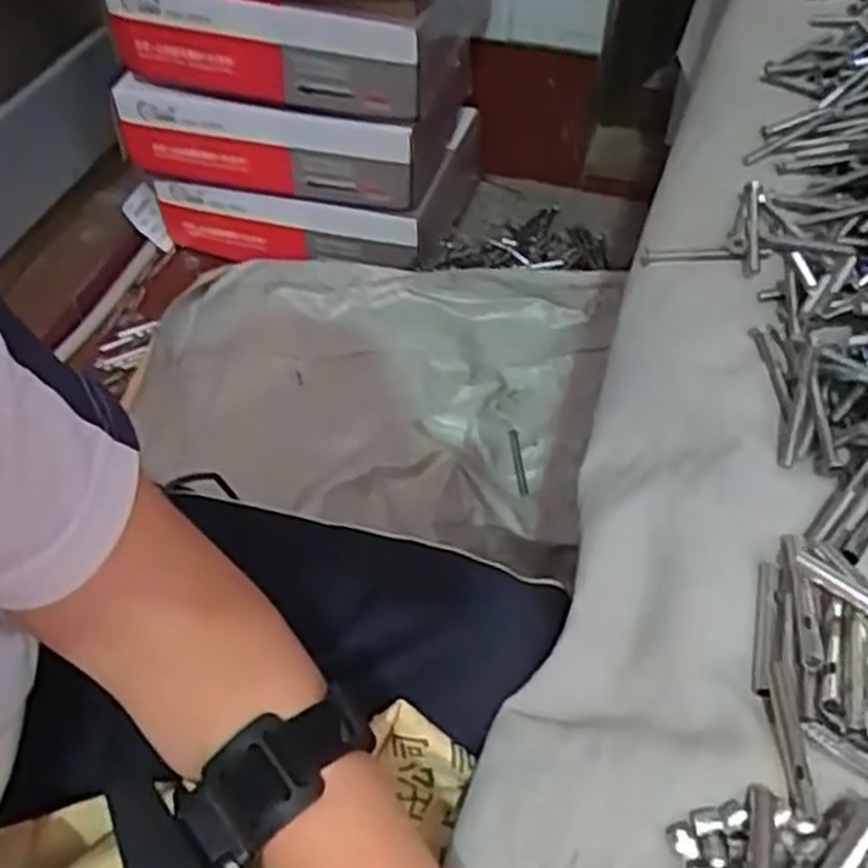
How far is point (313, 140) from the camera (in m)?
1.053
